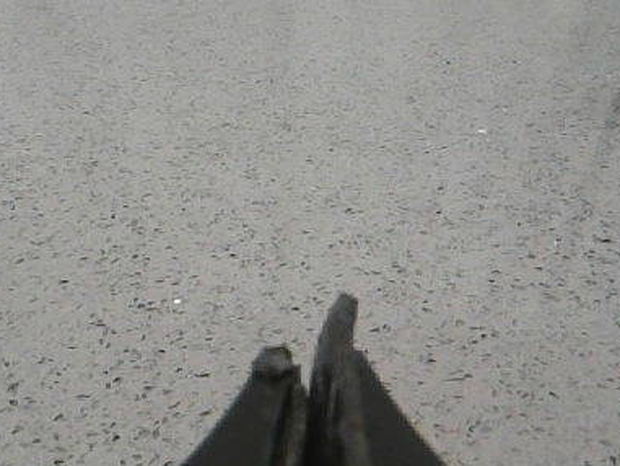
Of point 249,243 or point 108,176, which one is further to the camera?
point 108,176

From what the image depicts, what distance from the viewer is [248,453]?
0.086 m

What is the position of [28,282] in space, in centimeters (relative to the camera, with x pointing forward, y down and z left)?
(25.9, 1.6, 9.0)

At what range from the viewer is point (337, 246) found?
276 millimetres

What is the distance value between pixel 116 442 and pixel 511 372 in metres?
0.106

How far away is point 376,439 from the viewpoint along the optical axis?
89mm

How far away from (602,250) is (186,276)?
0.142 metres

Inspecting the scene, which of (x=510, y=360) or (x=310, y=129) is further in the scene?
(x=310, y=129)

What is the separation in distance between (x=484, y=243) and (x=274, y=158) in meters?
0.104

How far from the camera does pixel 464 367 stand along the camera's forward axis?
0.726 ft

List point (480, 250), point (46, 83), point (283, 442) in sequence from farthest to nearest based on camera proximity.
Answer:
point (46, 83) → point (480, 250) → point (283, 442)

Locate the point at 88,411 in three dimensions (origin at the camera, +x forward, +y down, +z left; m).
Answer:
(0.208, 0.046, 0.057)

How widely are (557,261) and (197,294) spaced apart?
12.0 cm

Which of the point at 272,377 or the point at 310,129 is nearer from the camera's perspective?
the point at 272,377

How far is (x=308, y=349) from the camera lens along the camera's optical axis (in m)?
0.229

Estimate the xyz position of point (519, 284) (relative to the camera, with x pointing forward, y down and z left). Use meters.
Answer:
(0.256, 0.016, -0.068)

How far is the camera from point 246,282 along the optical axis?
25.8 centimetres

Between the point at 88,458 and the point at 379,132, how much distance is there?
0.213 m

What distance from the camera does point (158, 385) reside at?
0.216 m

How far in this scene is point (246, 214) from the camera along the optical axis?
0.297 metres

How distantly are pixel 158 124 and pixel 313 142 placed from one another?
75 millimetres

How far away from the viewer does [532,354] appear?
22.6 cm

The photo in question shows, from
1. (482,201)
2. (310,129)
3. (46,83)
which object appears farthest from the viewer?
(46,83)
